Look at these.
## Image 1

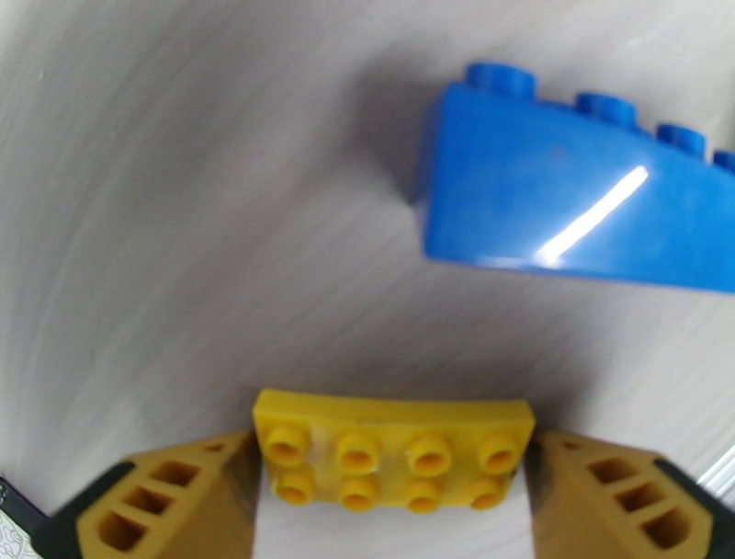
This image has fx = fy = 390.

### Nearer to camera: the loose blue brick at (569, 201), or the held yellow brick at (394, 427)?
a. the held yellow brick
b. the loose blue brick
b

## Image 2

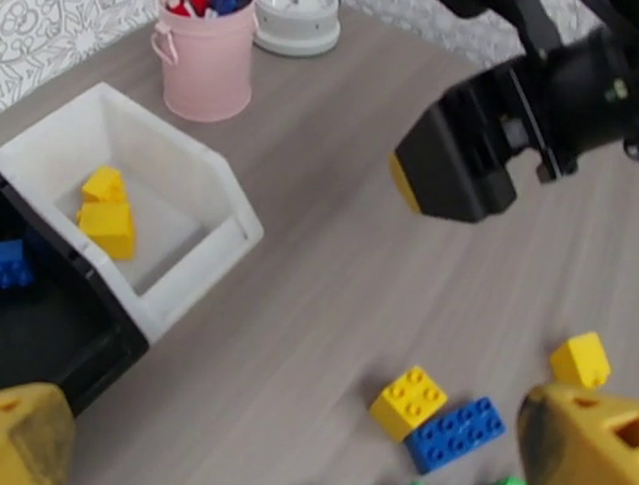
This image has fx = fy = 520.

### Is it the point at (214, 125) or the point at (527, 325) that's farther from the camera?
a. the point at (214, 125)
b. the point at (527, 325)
a

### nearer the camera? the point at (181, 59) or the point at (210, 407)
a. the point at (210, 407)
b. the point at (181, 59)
a

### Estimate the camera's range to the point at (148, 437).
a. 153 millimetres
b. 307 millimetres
b

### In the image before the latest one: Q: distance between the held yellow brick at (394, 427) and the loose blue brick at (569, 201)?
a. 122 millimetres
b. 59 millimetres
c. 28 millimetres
b

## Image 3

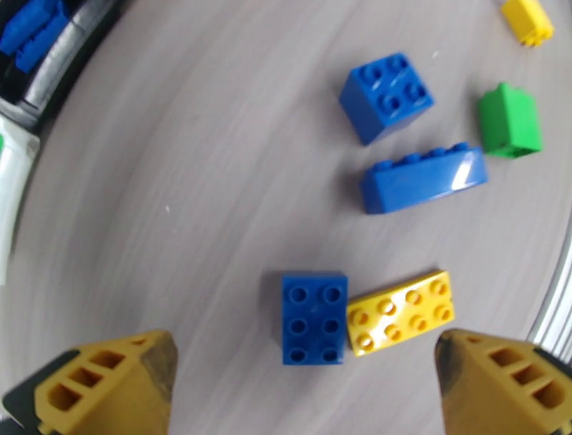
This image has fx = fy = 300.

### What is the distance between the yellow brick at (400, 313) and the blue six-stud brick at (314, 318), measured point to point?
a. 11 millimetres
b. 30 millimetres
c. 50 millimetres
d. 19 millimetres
c

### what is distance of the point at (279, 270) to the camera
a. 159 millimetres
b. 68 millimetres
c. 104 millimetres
a

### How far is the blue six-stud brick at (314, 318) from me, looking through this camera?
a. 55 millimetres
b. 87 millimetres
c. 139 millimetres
c

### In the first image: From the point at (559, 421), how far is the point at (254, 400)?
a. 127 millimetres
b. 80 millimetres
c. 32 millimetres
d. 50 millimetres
b

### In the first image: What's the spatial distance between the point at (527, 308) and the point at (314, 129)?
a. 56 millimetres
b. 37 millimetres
a

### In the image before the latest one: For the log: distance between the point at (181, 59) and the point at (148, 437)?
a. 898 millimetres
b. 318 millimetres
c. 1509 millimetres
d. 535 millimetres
b

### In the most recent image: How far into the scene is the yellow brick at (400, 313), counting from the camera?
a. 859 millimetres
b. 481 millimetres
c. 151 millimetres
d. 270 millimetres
c

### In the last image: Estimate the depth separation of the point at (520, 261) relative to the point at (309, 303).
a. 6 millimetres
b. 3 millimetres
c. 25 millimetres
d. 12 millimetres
c

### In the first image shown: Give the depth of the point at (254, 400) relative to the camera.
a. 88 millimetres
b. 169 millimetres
a

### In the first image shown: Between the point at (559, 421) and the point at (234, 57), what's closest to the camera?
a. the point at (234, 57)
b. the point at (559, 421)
a

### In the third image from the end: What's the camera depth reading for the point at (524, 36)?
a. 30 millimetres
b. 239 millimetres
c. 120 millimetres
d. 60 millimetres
d

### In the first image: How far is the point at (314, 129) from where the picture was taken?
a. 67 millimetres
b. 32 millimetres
a

